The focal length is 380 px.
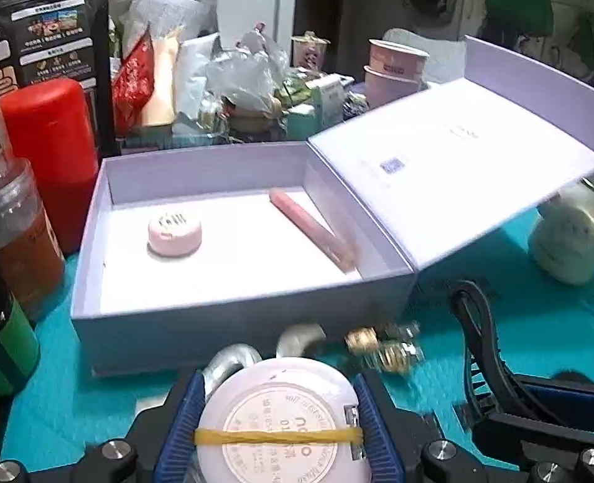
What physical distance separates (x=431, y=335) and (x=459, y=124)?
211 millimetres

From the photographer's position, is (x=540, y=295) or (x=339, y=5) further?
(x=339, y=5)

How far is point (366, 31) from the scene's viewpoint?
10.110 ft

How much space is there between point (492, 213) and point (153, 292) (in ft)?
0.882

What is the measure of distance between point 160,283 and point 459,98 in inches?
14.55

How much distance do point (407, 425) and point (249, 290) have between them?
224 mm

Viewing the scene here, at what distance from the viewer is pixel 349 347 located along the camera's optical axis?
0.771 ft

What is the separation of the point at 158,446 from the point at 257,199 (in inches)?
13.86

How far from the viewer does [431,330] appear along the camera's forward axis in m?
0.286

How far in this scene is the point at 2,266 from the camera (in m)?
0.211

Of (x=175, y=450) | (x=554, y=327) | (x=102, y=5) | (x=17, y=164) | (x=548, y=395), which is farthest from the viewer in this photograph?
(x=102, y=5)

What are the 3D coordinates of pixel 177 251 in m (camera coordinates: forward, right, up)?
(0.318, -0.103, -0.007)

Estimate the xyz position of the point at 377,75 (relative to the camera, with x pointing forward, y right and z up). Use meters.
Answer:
(0.502, 0.116, 0.239)

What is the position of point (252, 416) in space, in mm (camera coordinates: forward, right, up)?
(102, -13, -51)

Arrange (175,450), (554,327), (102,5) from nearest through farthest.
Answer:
(175,450) → (554,327) → (102,5)

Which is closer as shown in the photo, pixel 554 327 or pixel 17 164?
pixel 17 164

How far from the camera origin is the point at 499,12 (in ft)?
4.994

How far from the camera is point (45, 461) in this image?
16.3cm

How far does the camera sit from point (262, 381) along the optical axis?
0.111m

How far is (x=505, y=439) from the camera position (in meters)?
0.107

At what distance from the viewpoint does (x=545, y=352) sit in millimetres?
274

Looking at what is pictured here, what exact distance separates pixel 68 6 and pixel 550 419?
520mm

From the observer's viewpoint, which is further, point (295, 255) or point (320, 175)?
point (320, 175)
